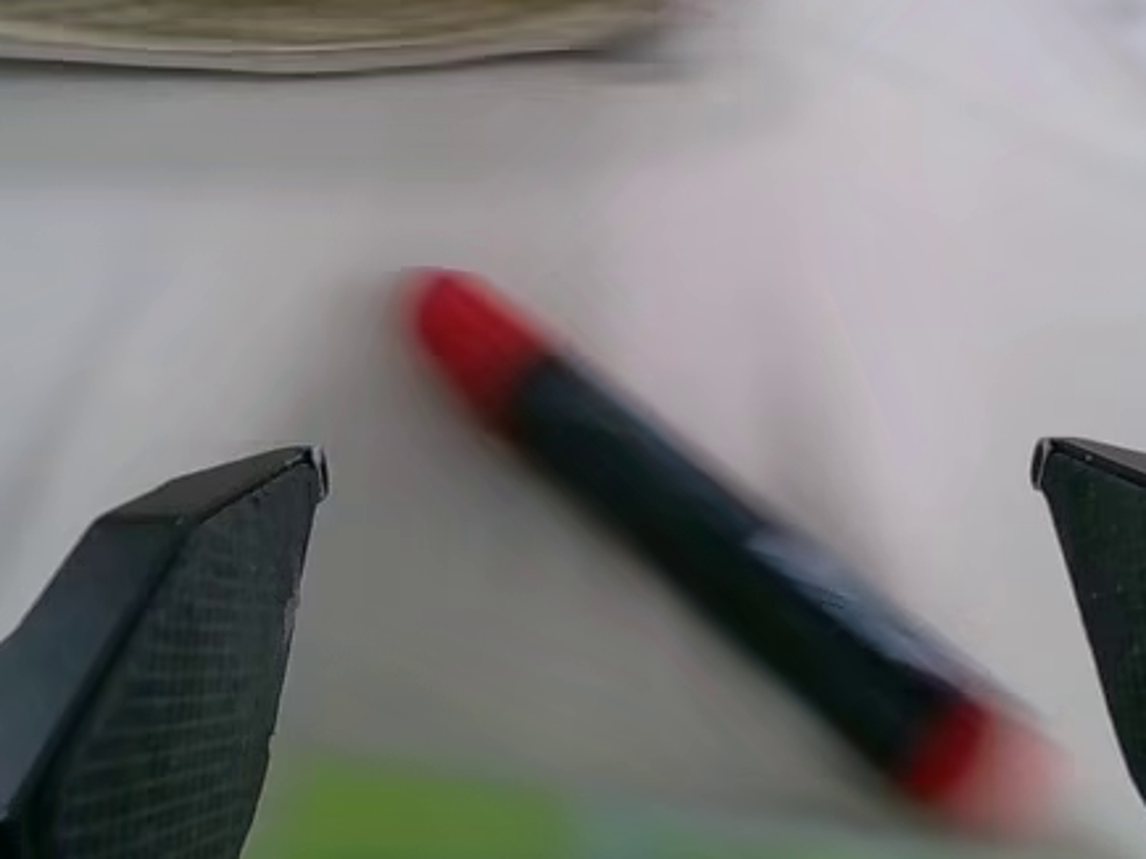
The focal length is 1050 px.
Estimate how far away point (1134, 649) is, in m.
0.09
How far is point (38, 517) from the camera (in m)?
0.16
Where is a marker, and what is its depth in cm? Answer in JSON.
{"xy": [926, 720], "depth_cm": 13.6}
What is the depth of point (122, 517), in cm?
7.6
